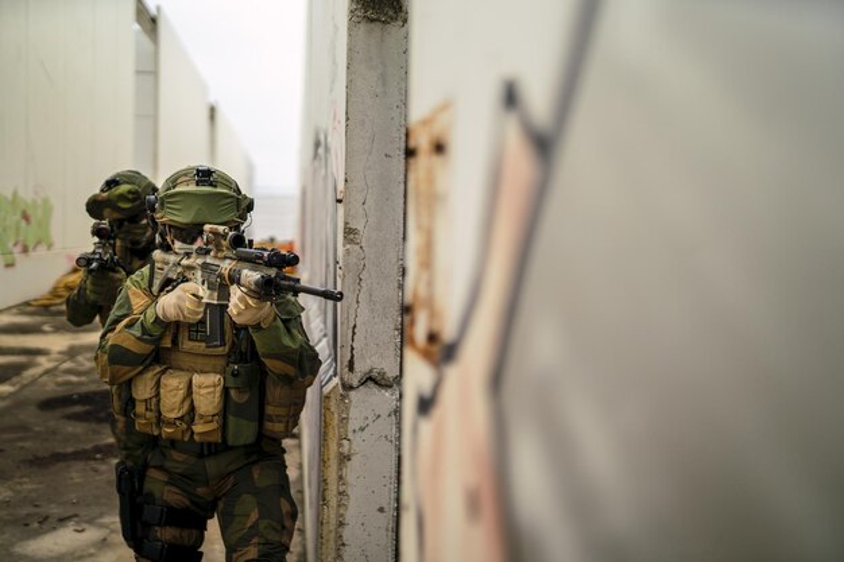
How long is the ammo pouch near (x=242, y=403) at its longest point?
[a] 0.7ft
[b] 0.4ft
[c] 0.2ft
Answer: a
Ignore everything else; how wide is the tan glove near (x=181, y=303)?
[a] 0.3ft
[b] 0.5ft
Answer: a
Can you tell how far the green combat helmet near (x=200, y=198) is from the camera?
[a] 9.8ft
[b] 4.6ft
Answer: a
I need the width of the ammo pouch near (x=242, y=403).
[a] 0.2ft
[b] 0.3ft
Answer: b
